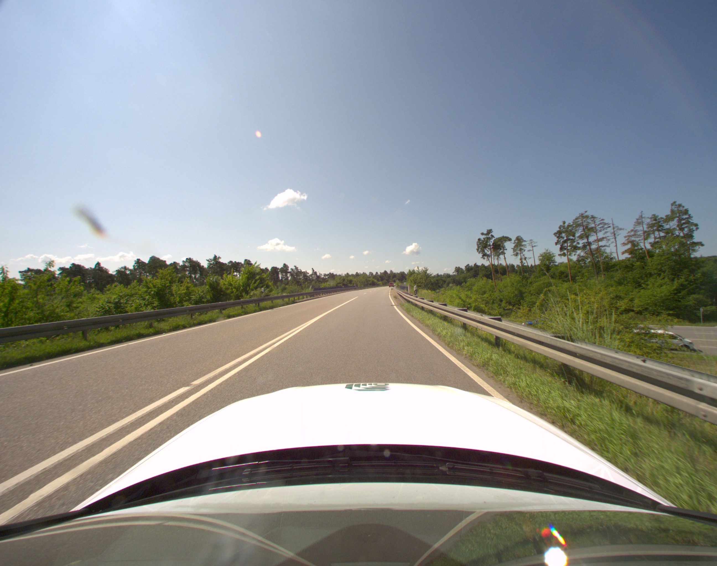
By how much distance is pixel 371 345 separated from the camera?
6728 mm

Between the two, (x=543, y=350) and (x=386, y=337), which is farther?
(x=386, y=337)

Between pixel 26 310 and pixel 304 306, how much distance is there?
1211 cm

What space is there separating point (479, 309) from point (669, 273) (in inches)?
2696

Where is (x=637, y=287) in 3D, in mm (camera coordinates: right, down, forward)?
(59840, 1284, 58609)

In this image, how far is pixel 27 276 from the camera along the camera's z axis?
30.6ft

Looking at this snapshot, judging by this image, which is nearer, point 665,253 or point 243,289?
point 243,289

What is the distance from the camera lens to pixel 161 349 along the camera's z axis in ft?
21.5

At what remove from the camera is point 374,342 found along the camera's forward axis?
6874 mm

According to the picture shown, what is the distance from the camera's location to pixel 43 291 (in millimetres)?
9292

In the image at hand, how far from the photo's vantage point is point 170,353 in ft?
20.4

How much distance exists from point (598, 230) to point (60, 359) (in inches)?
3226

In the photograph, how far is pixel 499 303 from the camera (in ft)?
224

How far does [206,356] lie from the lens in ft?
19.1

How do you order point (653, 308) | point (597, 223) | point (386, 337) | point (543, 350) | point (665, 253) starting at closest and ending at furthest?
point (543, 350), point (386, 337), point (653, 308), point (665, 253), point (597, 223)

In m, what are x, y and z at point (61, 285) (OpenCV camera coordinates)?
(-11.10, 0.13, 9.87)

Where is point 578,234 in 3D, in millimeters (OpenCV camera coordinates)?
(50801, -10878, 63333)

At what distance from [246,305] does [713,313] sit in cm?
7204

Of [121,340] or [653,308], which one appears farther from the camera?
[653,308]

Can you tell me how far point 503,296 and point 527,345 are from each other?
67653mm

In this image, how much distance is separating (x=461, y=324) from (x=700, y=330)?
51.6 meters

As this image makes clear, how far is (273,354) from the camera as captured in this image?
19.5 ft

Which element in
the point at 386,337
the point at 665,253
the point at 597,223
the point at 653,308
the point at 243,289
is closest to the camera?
the point at 386,337
